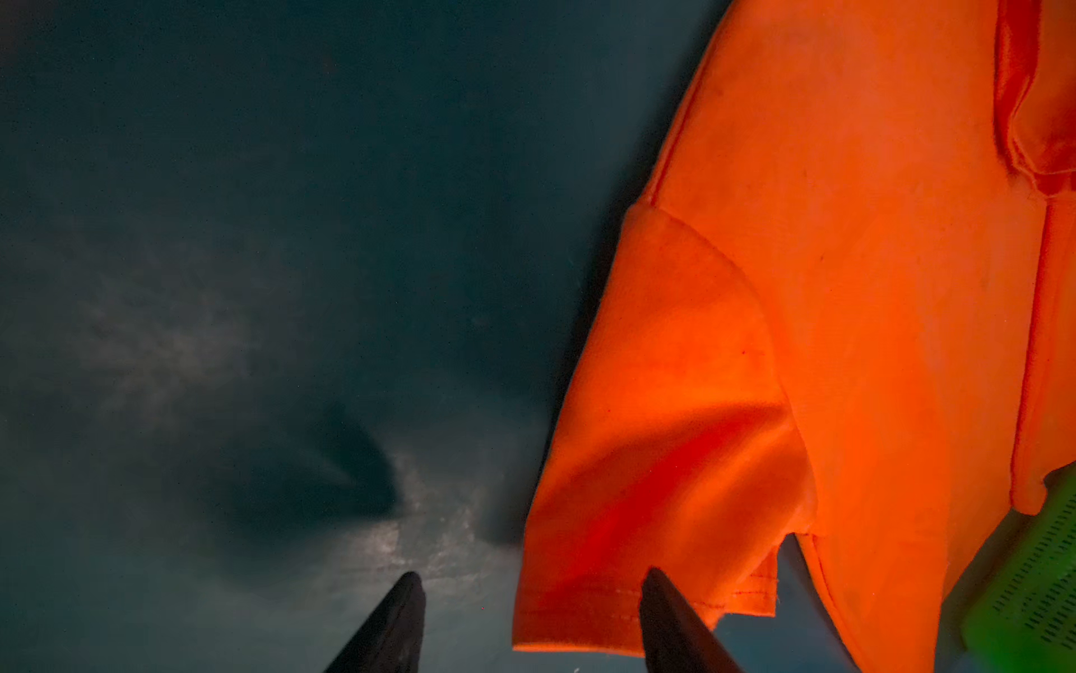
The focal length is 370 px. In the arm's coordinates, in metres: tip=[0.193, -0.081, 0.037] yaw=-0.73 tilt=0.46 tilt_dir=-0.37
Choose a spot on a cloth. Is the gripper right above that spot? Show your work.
Cloth: at (831, 342)
Where the gripper would land: (486, 502)
Offset right in the image ≈ 0.159 m
Offset up in the image ≈ 0.034 m
Image right, in the arm's axes = (cos(yaw), sin(yaw)) = (cos(-0.73), sin(-0.73)) = (0.745, -0.667)
Image up, in the arm's axes = (-sin(yaw), cos(yaw)) = (0.667, 0.745)
Move = offset right × image right + offset up × image up = 0.159 × (0.745, -0.667) + 0.034 × (0.667, 0.745) = (0.141, -0.081) m
Goal = tip + move = (0.193, -0.081) + (0.141, -0.081) = (0.334, -0.162) m
Distance to move = √(0.141² + (-0.081)²) = 0.163 m
Lined up (within 0.02 m)? 0.163 ≥ 0.02, so no
